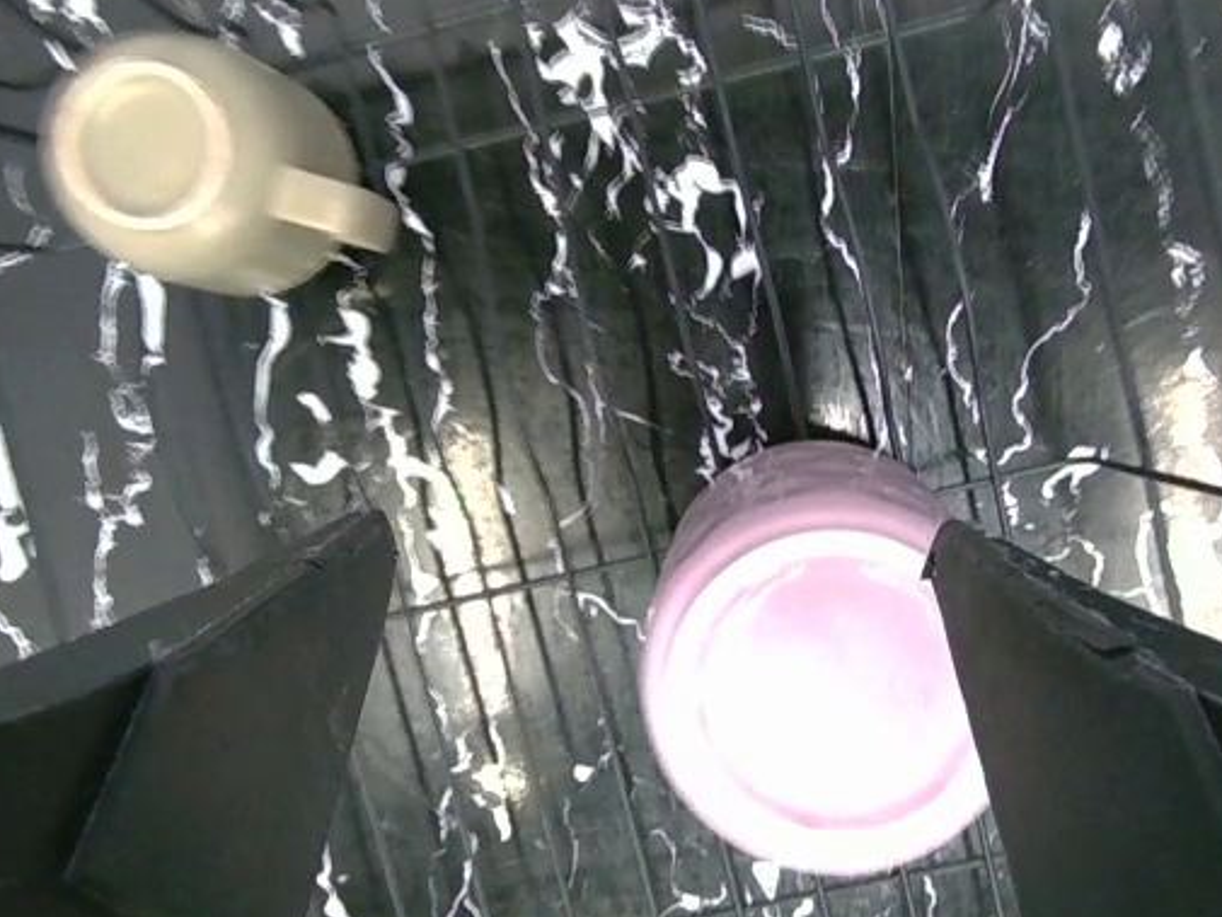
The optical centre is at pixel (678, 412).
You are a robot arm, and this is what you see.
How many centimetres is the mug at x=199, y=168 from the camera along each axis? The axes are x right, y down, z forward; give signed x, y, z.
(-11.4, -5.8, 22.3)
Suppose the camera sits at the origin with axes x right, y down, z forward. Where, in centimetres, is the mauve cup?
(2.6, 5.9, 19.8)
